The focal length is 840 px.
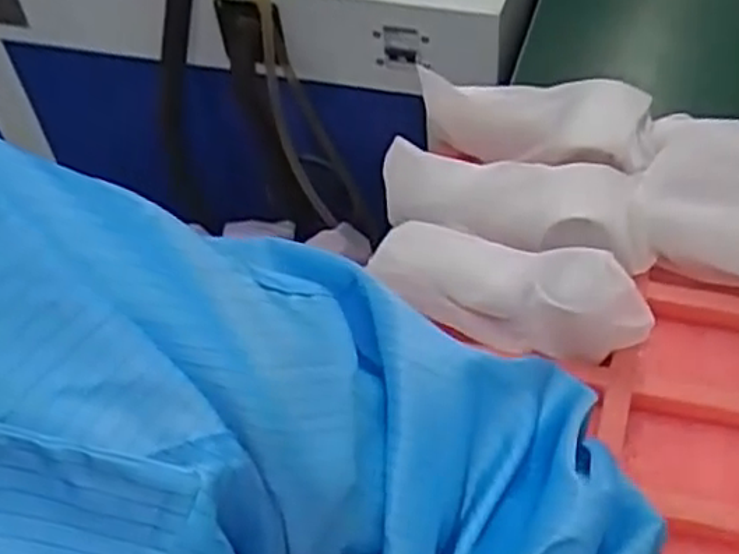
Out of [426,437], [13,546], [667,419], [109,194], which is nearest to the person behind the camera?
[13,546]

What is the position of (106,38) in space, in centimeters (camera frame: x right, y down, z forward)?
(-26.3, -24.1, 97.9)

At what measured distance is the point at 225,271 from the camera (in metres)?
0.278

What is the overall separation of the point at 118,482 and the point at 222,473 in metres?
0.045

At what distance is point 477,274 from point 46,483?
0.348m

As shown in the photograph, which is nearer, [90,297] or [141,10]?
[90,297]

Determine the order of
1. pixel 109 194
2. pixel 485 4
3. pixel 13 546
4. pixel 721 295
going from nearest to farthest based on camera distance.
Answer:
1. pixel 13 546
2. pixel 109 194
3. pixel 721 295
4. pixel 485 4

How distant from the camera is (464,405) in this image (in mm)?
318

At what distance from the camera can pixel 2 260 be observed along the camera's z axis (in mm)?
219

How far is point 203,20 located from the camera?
93.7 cm

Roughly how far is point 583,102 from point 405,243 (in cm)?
17.4

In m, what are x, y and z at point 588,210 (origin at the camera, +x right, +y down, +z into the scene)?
(0.144, -0.044, 0.546)

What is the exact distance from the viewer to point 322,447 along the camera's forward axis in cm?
27.6

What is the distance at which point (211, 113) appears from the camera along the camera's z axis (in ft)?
3.283

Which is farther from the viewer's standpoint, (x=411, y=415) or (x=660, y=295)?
(x=660, y=295)

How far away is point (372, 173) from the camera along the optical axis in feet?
3.286

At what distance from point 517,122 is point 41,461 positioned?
48.8 cm

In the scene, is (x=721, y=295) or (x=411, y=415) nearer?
(x=411, y=415)

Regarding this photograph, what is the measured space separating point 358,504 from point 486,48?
64.4 cm

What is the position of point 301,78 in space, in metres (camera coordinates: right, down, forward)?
(-0.065, -0.202, 0.942)

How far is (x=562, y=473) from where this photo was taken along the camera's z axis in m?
0.297

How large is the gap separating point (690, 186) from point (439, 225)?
163 millimetres

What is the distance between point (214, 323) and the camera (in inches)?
10.36
